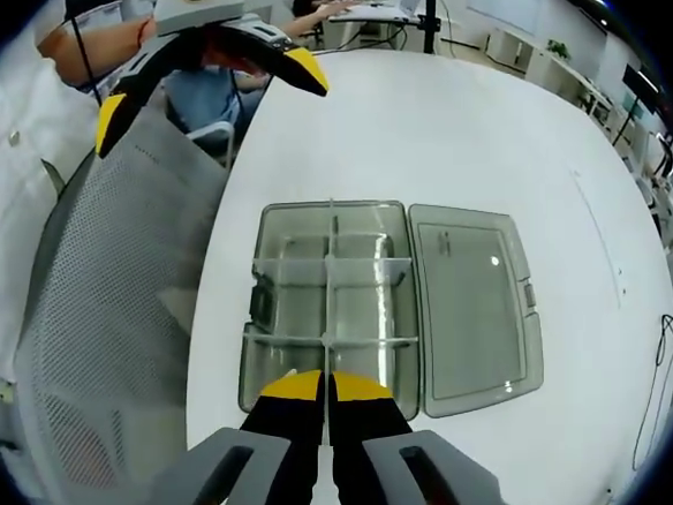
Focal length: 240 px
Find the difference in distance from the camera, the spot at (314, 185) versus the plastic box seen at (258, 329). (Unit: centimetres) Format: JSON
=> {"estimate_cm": 10.2}
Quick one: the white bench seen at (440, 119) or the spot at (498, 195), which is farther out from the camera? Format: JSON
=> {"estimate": "white bench seen at (440, 119)"}
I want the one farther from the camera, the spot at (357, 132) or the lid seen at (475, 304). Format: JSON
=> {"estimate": "spot at (357, 132)"}
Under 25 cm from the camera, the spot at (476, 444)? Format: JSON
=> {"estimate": true}
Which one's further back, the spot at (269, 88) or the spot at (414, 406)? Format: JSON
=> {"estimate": "spot at (269, 88)"}
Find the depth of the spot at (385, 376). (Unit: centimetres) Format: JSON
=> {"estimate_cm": 17.0}
